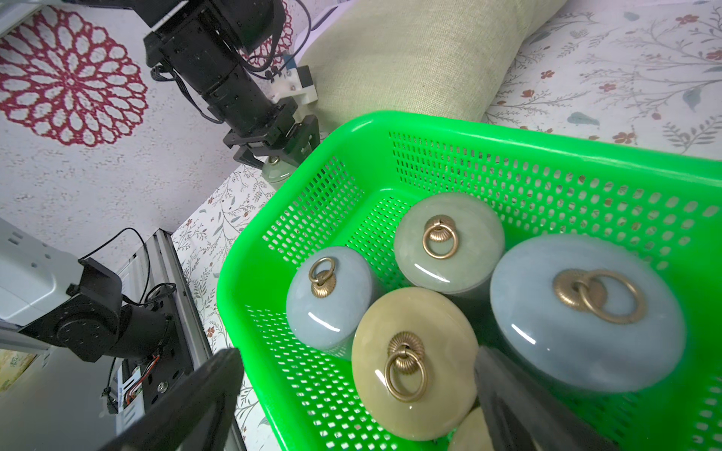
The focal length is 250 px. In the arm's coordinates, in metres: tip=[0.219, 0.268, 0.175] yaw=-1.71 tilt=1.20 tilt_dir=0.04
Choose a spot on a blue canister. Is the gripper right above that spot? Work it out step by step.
Blue canister: at (334, 290)
Spot straight below the gripper: (406, 389)
Error right in the image ≈ -0.051 m
Error up in the image ≈ 0.064 m
Image right, in the arm's axes = (cos(yaw), sin(yaw)) = (cos(-1.71), sin(-1.71)) = (-0.139, -0.990)
Image up, in the arm's axes = (-sin(yaw), cos(yaw)) = (0.990, -0.139)
Move = error right × image right + error up × image up = -0.051 × (-0.139, -0.990) + 0.064 × (0.990, -0.139) = (0.070, 0.042) m
Goal = tip + move = (0.219, 0.268) + (0.070, 0.042) = (0.289, 0.310) m
Distance to move = √(0.070² + 0.042²) = 0.082 m
Lined up (within 0.02 m)? 0.082 ≥ 0.02, so no
